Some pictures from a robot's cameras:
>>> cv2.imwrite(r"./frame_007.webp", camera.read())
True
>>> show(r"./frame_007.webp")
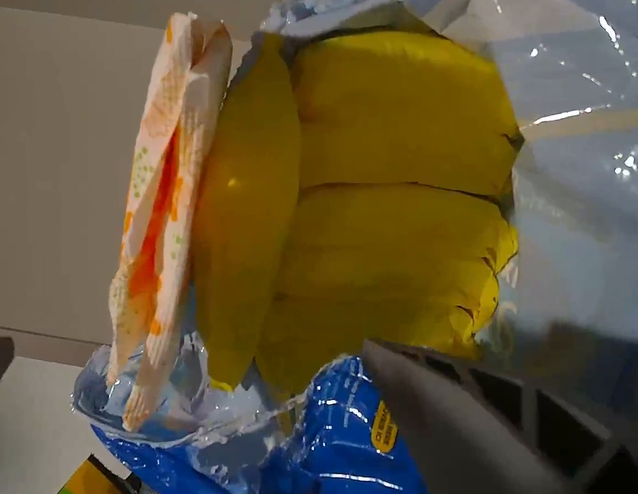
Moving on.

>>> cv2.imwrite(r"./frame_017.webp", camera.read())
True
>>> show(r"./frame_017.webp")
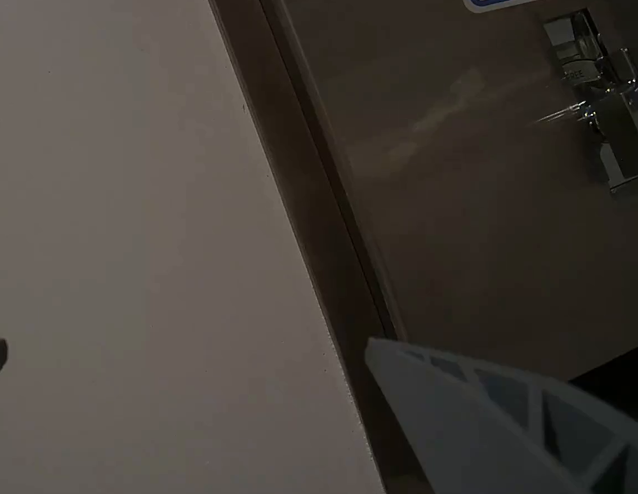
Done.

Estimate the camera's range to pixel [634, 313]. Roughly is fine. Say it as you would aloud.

Two hundred sixty-nine millimetres

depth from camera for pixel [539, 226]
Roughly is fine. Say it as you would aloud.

Two hundred fifty-nine millimetres

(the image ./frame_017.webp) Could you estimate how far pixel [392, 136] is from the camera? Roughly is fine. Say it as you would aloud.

Two hundred forty-nine millimetres

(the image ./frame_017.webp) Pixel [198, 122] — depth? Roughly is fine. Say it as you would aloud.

Two hundred sixty-seven millimetres

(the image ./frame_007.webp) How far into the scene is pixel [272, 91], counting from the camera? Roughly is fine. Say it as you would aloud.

One hundred seventy-seven millimetres

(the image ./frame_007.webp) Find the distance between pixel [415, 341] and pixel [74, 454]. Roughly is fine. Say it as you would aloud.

Two thousand four hundred sixty millimetres

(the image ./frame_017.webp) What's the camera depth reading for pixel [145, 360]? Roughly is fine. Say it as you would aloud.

Two hundred fifty-nine millimetres

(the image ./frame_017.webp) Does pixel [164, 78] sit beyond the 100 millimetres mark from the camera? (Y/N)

Y

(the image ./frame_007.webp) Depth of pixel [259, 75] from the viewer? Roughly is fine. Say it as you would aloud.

One hundred eighty-four millimetres

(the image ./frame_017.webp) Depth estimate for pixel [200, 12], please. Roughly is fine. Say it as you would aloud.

Two hundred seventy millimetres

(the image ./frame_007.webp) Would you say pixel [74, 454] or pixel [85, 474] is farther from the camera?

Pixel [74, 454]

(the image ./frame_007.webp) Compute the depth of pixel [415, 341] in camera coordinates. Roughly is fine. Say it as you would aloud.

Two hundred seven millimetres

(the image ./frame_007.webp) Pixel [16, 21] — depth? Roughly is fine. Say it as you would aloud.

Six hundred twenty-six millimetres

